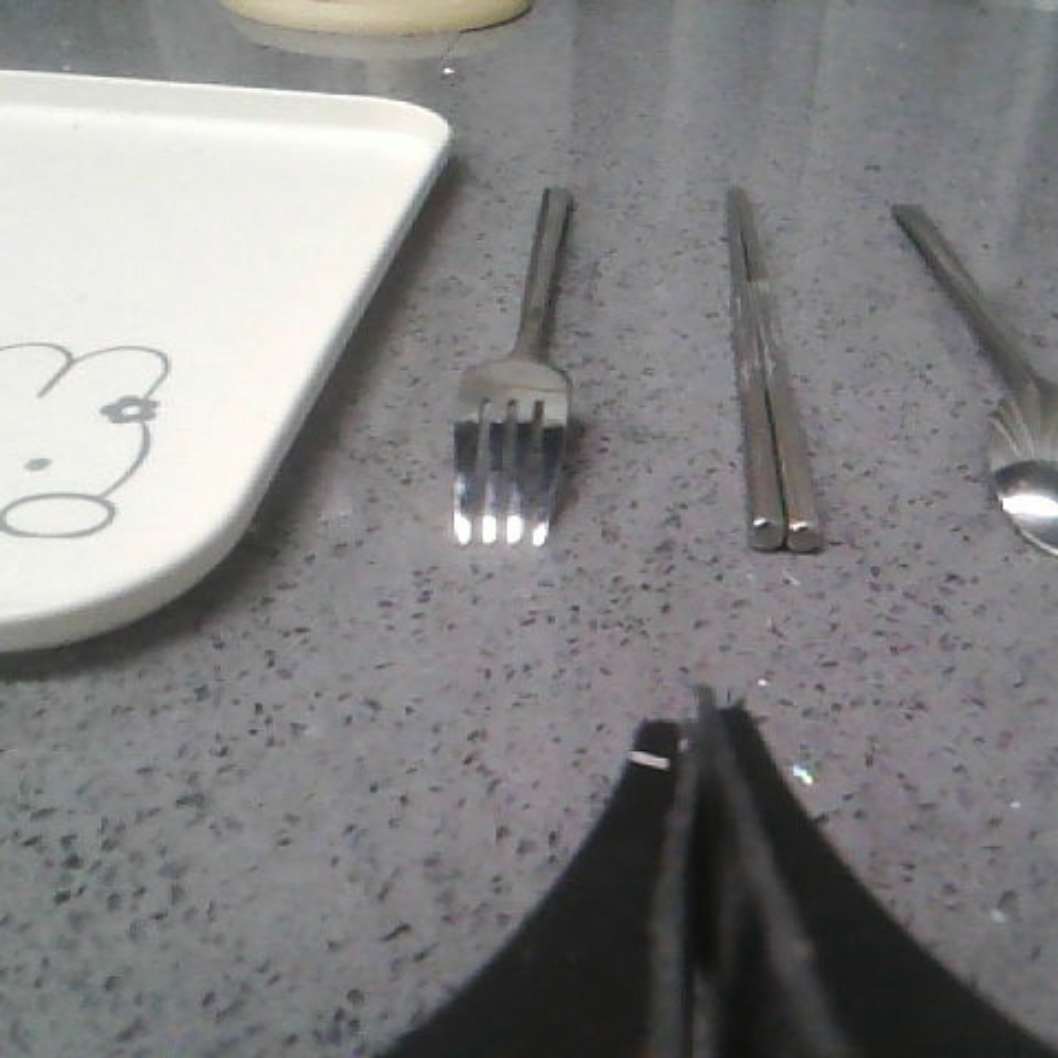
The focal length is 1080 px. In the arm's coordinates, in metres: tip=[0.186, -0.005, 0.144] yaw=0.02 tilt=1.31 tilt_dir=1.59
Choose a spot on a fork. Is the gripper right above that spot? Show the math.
Fork: pixel (516, 406)
Where the gripper would land: (702, 1005)
Error right in the picture ≈ -0.038 m
Error up in the picture ≈ 0.120 m
Picture right, in the arm's axes = (cos(yaw), sin(yaw)) = (cos(0.02), sin(0.02)) = (1.000, 0.020)
Picture up, in the arm's axes = (-sin(yaw), cos(yaw)) = (-0.020, 1.000)
Move = error right · picture right + error up · picture up = -0.038 · (1.000, 0.020) + 0.120 · (-0.020, 1.000) = (-0.040, 0.119) m
Goal = tip + move = (0.186, -0.005) + (-0.040, 0.119) = (0.146, 0.114) m
Length of the move = √((-0.040)² + 0.119²) = 0.126 m
Lined up (within 0.02 m)? 0.126 ≥ 0.02, so no
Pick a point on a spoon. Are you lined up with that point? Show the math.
Spoon: pixel (1041, 430)
Where the gripper would land: (702, 1005)
Error right in the picture ≈ 0.080 m
Error up in the picture ≈ 0.138 m
Picture right, in the arm's axes = (cos(yaw), sin(yaw)) = (cos(0.02), sin(0.02)) = (1.000, 0.020)
Picture up, in the arm's axes = (-sin(yaw), cos(yaw)) = (-0.020, 1.000)
Move = error right · picture right + error up · picture up = 0.080 · (1.000, 0.020) + 0.138 · (-0.020, 1.000) = (0.077, 0.140) m
Goal = tip + move = (0.186, -0.005) + (0.077, 0.140) = (0.263, 0.135) m
Length of the move = √(0.077² + 0.140²) = 0.160 m
Lined up (within 0.02 m)? 0.160 ≥ 0.02, so no
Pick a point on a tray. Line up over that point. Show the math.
Tray: pixel (137, 331)
Where the gripper would land: (702, 1005)
Error right in the picture ≈ -0.136 m
Error up in the picture ≈ 0.164 m
Picture right, in the arm's axes = (cos(yaw), sin(yaw)) = (cos(0.02), sin(0.02)) = (1.000, 0.020)
Picture up, in the arm's axes = (-sin(yaw), cos(yaw)) = (-0.020, 1.000)
Move = error right · picture right + error up · picture up = -0.136 · (1.000, 0.020) + 0.164 · (-0.020, 1.000) = (-0.139, 0.161) m
Goal = tip + move = (0.186, -0.005) + (-0.139, 0.161) = (0.047, 0.156) m
Length of the move = √((-0.139)² + 0.161²) = 0.213 m
Lined up before moving (within 0.02 m)? 0.213 ≥ 0.02, so no
